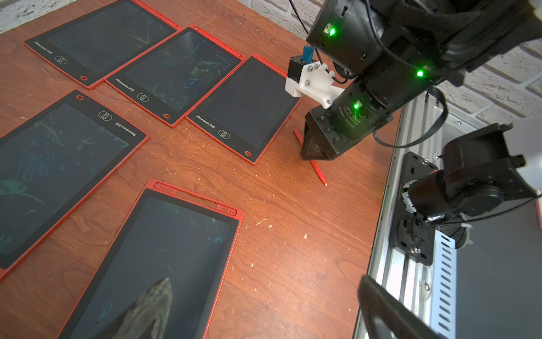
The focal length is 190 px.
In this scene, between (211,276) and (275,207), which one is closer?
(211,276)

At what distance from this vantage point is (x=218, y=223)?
264 mm

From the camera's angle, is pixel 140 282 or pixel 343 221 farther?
pixel 343 221

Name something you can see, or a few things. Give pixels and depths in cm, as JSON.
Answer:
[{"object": "stylus", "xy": [318, 173], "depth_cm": 32.5}, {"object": "tablet", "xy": [243, 108], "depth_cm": 34.7}]

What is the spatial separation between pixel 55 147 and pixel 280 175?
318 millimetres

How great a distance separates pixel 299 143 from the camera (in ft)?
1.127

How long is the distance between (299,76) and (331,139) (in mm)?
93

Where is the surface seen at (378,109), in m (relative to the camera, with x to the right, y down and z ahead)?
(0.118, -0.064, 0.200)

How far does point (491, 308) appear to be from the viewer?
291 mm

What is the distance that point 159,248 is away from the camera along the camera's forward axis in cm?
24.0

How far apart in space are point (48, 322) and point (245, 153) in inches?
11.23

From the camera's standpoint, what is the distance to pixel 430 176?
29.1 centimetres

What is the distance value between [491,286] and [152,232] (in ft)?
1.724

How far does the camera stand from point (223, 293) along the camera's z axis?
23.7 centimetres

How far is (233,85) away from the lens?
36.4cm

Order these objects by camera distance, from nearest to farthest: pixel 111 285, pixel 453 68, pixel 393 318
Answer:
pixel 393 318 → pixel 453 68 → pixel 111 285

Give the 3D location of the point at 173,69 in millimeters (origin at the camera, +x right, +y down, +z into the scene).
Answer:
(-173, -181, 350)

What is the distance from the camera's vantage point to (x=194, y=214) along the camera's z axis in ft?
0.862
